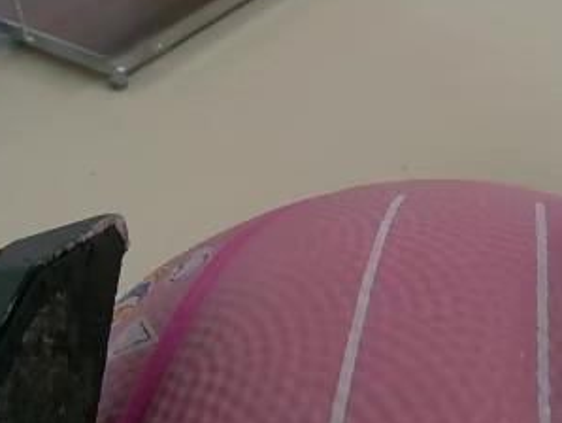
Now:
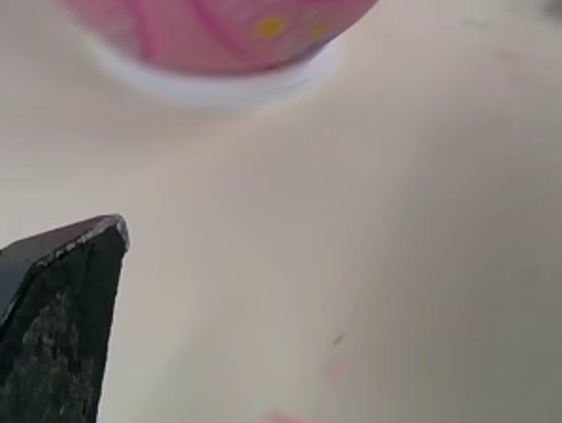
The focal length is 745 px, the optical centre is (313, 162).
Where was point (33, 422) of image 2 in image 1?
on the gripper
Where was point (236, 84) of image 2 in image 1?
out of view
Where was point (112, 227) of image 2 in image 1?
on the gripper
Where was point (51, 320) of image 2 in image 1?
on the gripper
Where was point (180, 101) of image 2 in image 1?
out of view
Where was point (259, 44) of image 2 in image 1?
out of view
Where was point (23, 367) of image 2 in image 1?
on the gripper
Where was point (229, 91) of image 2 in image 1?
out of view
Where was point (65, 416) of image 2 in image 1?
on the gripper
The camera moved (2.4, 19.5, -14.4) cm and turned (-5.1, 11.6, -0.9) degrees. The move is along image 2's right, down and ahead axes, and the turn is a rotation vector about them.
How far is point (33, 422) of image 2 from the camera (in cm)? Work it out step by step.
In image 1: it moves with the camera, so can't triangulate
Depth by eye ≈ 6.8 cm
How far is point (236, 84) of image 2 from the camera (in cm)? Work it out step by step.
In image 1: out of view, so can't triangulate
Depth by eye ≈ 31.5 cm
